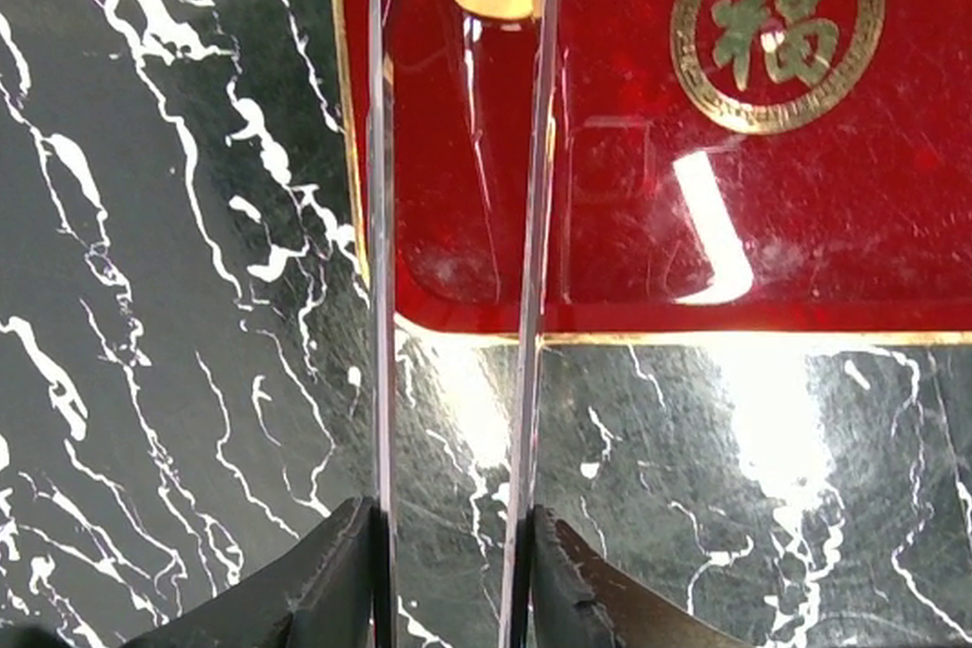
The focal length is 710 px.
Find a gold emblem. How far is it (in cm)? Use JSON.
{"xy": [770, 42], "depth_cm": 19.6}
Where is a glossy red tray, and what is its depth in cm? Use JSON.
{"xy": [785, 159], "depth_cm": 20.6}
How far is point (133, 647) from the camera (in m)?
0.075
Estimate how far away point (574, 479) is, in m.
0.255
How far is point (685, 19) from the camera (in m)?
0.198
